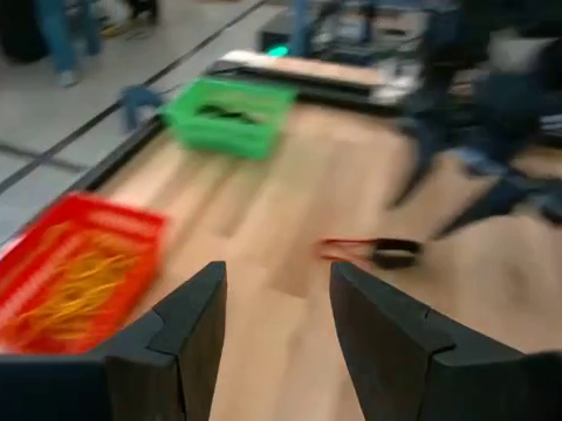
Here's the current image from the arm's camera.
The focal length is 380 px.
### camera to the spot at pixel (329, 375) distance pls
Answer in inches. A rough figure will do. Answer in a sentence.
In camera coordinates, the spot at pixel (329, 375) has a depth of 12 inches.

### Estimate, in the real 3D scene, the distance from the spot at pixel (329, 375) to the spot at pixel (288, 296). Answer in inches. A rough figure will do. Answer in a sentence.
In the real scene, the spot at pixel (329, 375) and the spot at pixel (288, 296) are separated by 3 inches, point to point.

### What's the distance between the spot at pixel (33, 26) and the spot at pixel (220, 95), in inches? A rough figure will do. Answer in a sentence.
Between the spot at pixel (33, 26) and the spot at pixel (220, 95), the distance is 122 inches.

